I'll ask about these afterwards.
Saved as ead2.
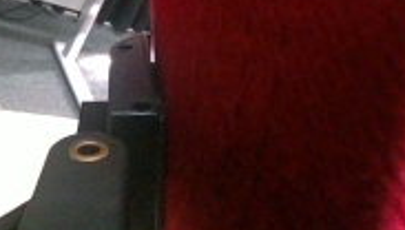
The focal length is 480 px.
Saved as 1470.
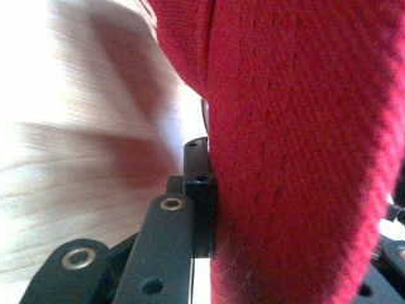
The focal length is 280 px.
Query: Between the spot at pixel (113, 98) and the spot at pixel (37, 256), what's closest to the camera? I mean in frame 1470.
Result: The spot at pixel (37, 256) is nearer.
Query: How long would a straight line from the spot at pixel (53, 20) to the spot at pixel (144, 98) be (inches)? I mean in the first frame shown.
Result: It comes to 88.2 inches.
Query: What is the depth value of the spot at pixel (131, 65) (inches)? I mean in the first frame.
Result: Looks like 4.1 inches.
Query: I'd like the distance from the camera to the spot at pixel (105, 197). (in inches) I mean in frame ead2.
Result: Estimated at 2.6 inches.
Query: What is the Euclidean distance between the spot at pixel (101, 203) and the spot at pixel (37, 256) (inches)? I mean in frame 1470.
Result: Approximately 1.5 inches.
